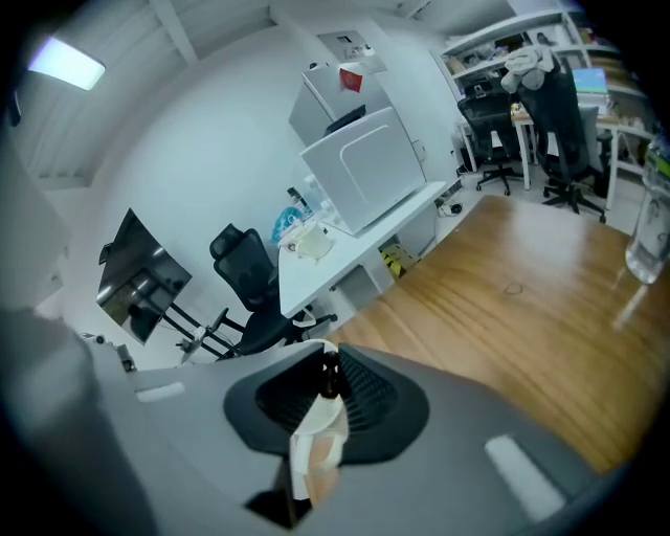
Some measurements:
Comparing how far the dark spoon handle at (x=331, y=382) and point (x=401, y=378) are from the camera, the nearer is point (x=401, y=378).
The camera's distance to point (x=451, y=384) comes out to 0.05 m.
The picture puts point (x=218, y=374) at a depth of 0.05 m.
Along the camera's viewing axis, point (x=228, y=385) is 0.05 m out.
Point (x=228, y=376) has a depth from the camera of 0.05 m.
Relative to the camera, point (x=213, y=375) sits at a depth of 0.05 m.
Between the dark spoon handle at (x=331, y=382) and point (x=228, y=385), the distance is 0.07 m.
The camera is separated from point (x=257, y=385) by 0.05 m.
